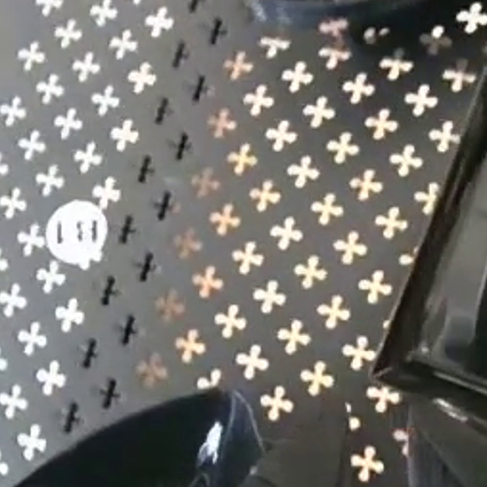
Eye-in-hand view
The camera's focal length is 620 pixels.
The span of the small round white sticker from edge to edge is 0.015 metres.
